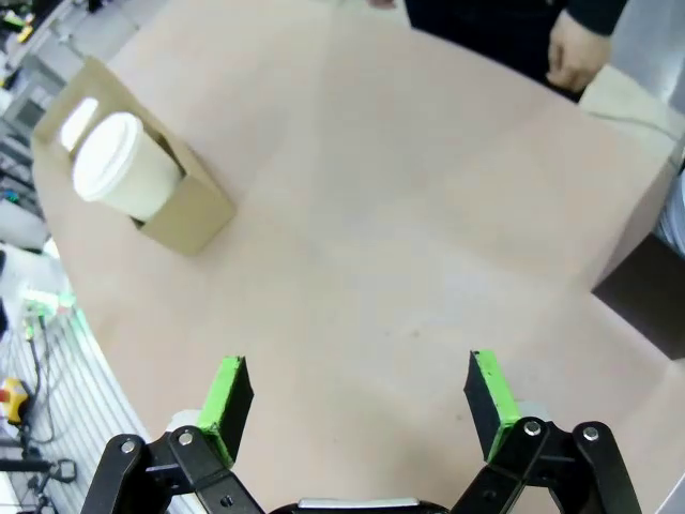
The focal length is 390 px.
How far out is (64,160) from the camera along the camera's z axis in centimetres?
32.1

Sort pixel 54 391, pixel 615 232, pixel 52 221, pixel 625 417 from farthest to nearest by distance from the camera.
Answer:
pixel 54 391
pixel 52 221
pixel 615 232
pixel 625 417

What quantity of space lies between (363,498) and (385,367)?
0.124m

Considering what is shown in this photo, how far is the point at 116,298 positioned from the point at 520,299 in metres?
0.489

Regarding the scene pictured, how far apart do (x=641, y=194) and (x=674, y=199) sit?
0.162 metres

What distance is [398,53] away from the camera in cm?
45.1

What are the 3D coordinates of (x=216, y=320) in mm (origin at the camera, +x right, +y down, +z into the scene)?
(-137, 60, 408)

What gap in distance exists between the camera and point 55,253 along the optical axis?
758mm

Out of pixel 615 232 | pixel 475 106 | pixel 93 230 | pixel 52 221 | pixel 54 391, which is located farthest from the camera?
pixel 54 391

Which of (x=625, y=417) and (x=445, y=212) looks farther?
(x=445, y=212)

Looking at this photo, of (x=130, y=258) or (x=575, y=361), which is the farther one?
(x=130, y=258)

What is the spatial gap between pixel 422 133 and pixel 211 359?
0.334 meters

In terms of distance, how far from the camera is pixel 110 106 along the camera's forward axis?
322 mm

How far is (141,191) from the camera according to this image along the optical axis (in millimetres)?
332

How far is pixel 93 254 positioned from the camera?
513mm

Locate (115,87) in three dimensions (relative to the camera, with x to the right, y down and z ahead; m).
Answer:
(-0.225, -0.175, 0.311)

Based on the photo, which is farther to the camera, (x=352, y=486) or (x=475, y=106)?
(x=475, y=106)

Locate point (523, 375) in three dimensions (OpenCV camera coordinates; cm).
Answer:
(15.5, 9.4, 30.1)

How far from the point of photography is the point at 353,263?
38.0 centimetres

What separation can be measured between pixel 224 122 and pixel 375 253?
0.979 ft

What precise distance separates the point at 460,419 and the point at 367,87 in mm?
383

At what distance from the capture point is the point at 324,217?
0.405 metres

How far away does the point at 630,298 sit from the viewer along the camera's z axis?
24.7 centimetres
